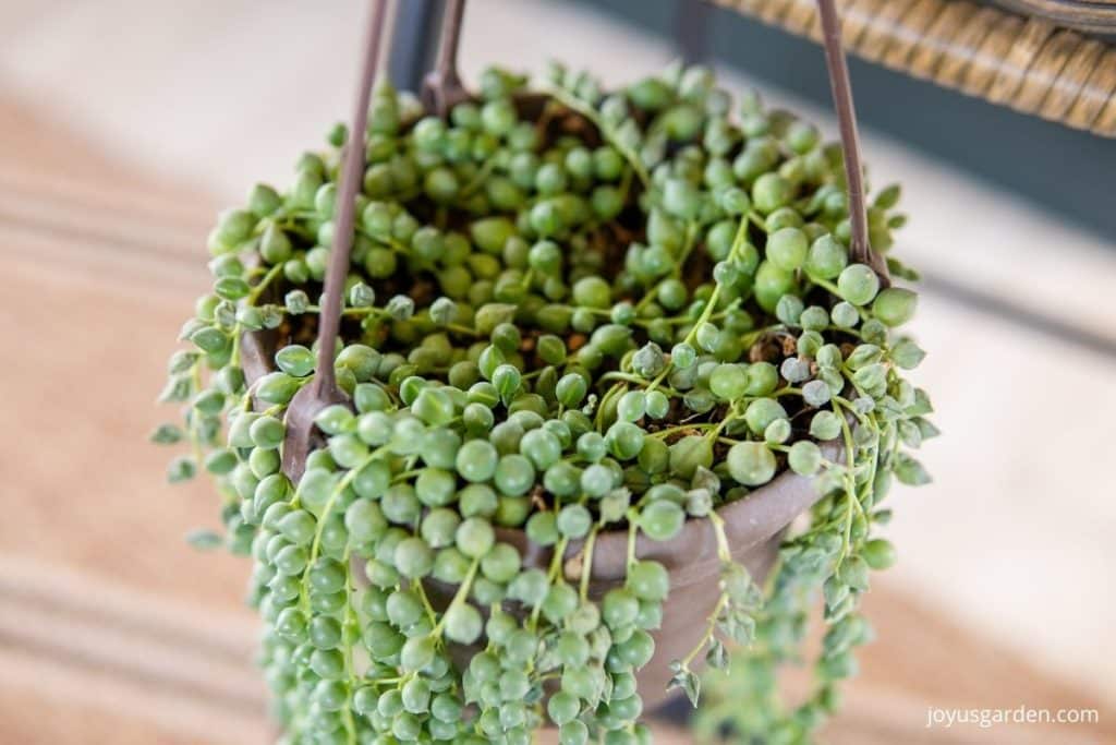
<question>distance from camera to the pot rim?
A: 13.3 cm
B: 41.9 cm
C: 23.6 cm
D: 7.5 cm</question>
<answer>B</answer>
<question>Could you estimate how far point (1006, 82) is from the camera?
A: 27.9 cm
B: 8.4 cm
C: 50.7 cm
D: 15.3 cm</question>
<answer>C</answer>
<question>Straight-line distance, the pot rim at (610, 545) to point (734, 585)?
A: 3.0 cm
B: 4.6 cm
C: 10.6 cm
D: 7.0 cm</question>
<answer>A</answer>
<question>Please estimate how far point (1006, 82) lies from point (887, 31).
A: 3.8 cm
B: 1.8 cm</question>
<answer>A</answer>
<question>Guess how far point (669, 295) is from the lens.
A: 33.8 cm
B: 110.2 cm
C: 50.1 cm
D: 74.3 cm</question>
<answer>C</answer>
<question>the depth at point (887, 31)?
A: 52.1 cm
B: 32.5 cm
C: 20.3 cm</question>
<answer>A</answer>
